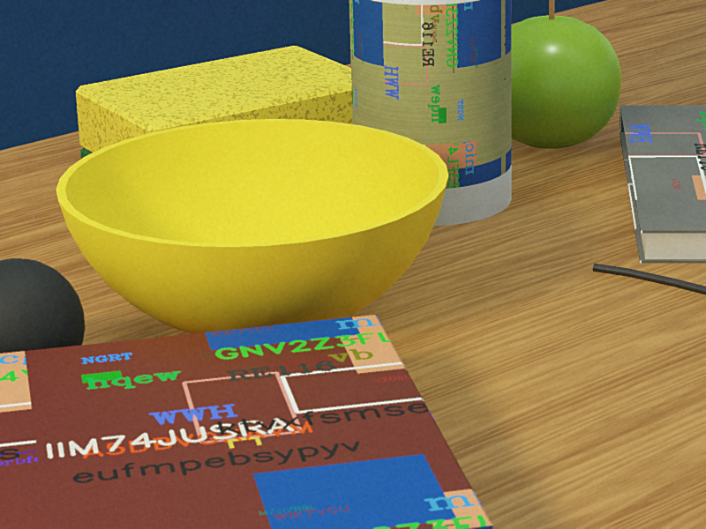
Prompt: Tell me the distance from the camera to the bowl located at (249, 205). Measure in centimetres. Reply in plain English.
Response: Roughly 74.8 cm.

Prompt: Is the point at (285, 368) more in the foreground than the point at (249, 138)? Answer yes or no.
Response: Yes

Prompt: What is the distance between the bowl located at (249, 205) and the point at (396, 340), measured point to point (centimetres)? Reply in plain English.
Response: Roughly 9.9 cm.

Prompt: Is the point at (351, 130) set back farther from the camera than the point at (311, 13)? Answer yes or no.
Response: No

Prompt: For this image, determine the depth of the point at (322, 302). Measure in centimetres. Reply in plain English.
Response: I'd say 65.2 cm.

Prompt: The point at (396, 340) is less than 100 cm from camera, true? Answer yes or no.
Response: Yes

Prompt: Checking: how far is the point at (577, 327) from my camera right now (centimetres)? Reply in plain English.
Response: Roughly 68.5 cm.

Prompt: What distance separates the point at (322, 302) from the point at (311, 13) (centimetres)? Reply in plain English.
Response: About 62.2 cm apart.

